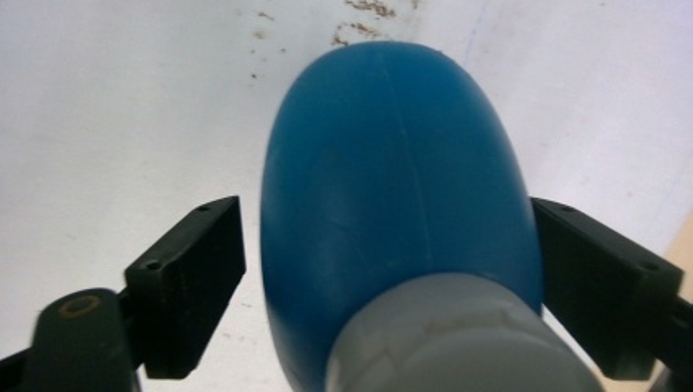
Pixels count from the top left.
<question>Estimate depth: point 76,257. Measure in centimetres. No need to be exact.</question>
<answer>22 cm</answer>
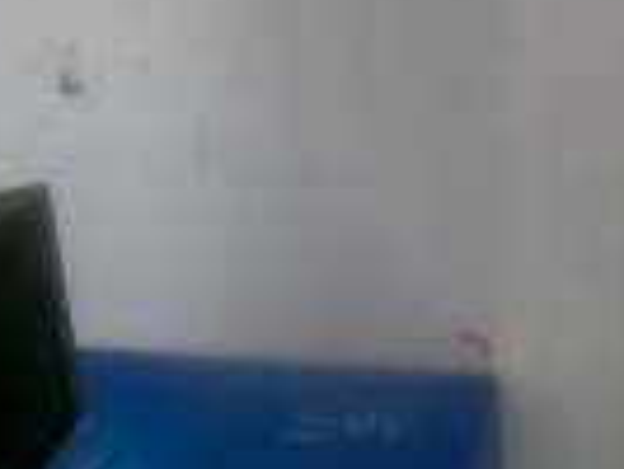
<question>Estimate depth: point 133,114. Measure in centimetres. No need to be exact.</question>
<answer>29 cm</answer>
